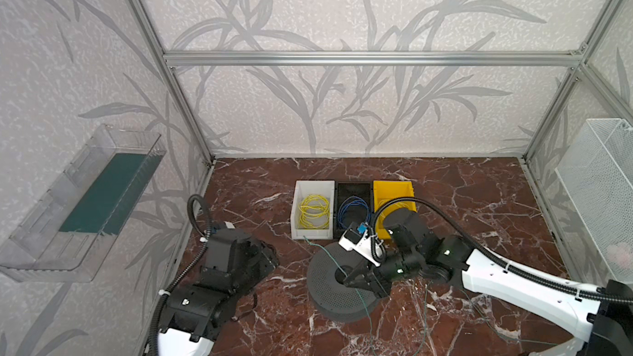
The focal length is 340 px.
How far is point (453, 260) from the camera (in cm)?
55.4
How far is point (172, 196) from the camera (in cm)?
105.2
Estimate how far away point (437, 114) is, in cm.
115.4
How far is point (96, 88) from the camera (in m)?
0.749
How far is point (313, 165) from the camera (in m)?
1.218
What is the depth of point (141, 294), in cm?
90.5
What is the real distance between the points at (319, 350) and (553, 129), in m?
1.020
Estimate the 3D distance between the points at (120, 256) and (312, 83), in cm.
70.1
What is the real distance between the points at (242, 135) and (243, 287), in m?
0.753
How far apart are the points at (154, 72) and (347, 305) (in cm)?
83.8
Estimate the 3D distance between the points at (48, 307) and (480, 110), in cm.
122.1
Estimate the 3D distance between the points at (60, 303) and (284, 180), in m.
0.661
